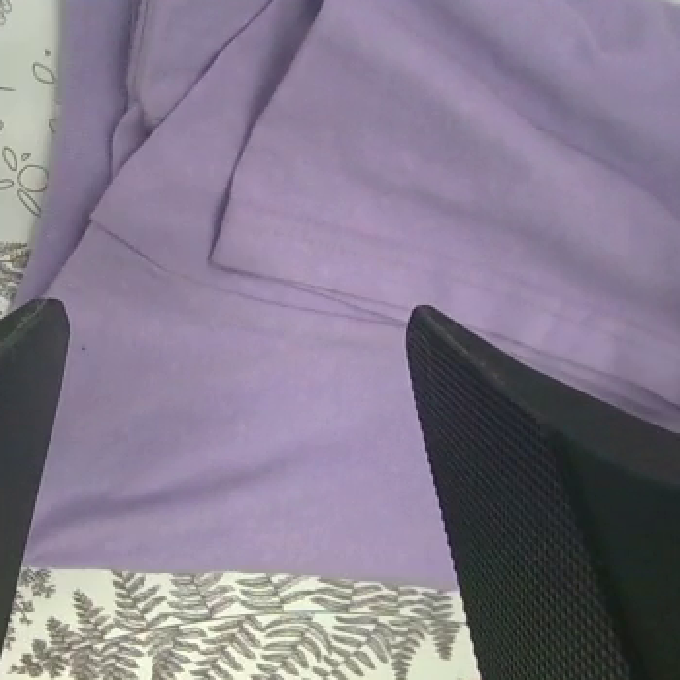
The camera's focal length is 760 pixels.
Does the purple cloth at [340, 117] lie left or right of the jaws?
Right.
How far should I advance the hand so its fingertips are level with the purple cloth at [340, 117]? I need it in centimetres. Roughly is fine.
8 cm.
